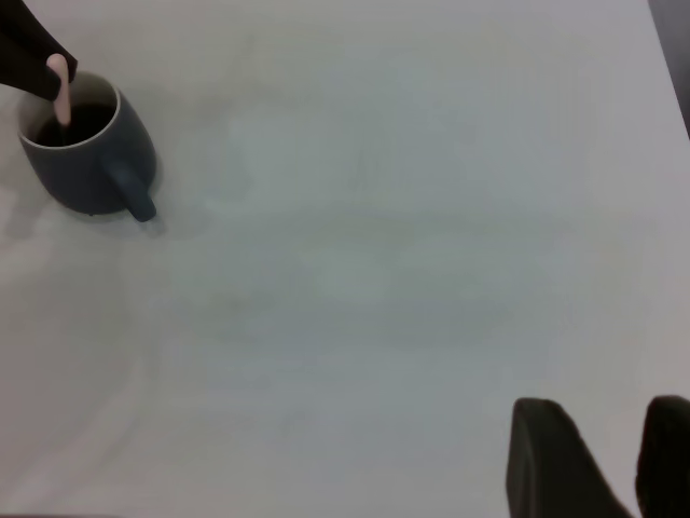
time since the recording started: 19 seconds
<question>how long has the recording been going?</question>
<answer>19 seconds</answer>
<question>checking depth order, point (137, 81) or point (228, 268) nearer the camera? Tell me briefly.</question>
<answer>Closer: point (228, 268)</answer>
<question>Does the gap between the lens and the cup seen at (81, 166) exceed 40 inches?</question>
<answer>No.</answer>
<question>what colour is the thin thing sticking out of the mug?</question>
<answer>pink</answer>
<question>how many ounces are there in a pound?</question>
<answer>there are 16 ounces in a pound.</answer>
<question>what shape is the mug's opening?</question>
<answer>the mug's opening is round.</answer>
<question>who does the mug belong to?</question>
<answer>i can't tell who owns the mug from a photo.</answer>
